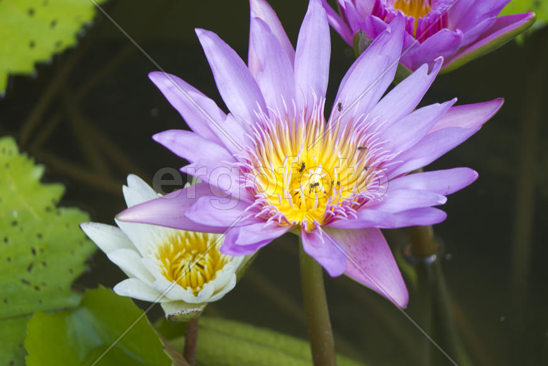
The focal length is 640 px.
What's the range from the camera to the flower center @ (310, 171)?
roughly 259 mm
Depth-wise, the purple water lily petal @ (392, 218) or the spot at (226, 74): which comes first?
the purple water lily petal @ (392, 218)
depth from camera for the white water lily petal @ (138, 291)
roughly 233 mm
